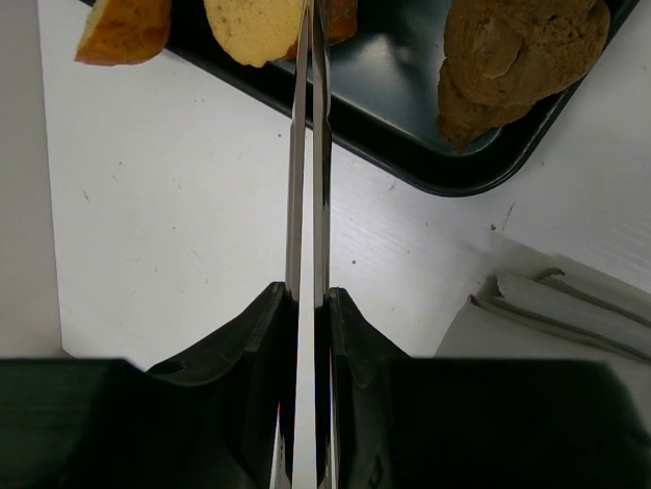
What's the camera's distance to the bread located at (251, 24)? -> About 18.2 centimetres.
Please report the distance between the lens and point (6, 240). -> About 37.2 centimetres.
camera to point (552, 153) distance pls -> About 20.2 centimetres.
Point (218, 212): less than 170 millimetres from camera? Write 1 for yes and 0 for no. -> 0
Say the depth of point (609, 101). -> About 18.5 centimetres.
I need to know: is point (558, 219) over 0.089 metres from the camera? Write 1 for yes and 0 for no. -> 1
